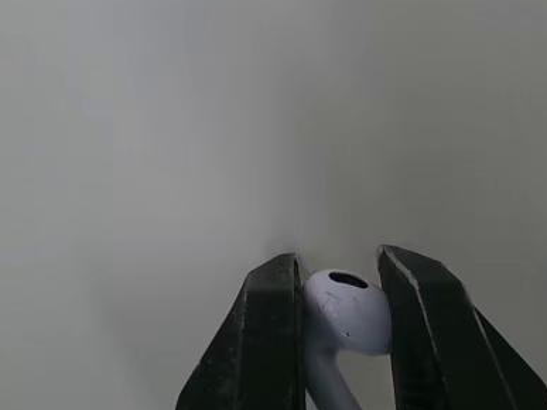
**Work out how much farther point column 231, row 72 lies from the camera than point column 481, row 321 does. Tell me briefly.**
Roughly 2.5 cm.

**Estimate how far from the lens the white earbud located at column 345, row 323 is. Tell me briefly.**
About 8.5 cm.

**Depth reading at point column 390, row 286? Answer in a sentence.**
I'd say 8.9 cm.

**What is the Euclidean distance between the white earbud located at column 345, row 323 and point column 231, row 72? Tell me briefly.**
Close to 4.7 cm.

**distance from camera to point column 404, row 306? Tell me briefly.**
Around 8.1 cm.

